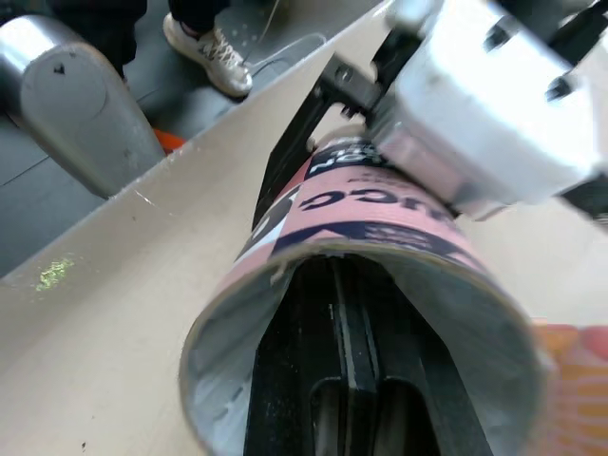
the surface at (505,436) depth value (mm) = 71
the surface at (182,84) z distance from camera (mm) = 995
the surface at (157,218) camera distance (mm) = 178
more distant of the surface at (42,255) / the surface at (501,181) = surface at (42,255)
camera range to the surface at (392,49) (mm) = 124
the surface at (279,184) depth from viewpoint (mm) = 139
